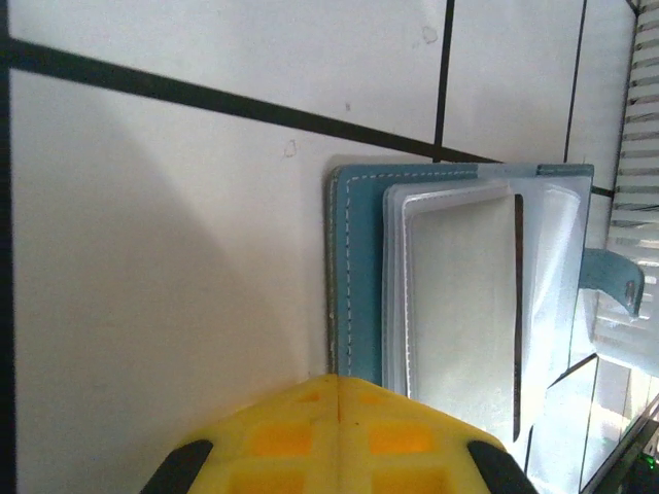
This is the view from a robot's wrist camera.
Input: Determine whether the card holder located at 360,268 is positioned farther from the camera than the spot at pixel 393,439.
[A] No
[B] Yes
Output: [B] Yes
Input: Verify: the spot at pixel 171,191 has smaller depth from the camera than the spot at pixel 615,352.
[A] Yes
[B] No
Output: [A] Yes
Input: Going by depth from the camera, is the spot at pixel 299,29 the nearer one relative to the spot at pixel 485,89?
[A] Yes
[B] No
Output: [A] Yes
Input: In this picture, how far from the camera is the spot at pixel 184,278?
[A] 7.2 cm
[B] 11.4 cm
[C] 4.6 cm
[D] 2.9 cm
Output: [A] 7.2 cm
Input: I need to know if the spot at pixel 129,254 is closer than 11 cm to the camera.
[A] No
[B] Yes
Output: [B] Yes
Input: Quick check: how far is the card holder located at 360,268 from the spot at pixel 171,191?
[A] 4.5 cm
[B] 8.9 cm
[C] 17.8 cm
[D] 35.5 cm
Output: [A] 4.5 cm
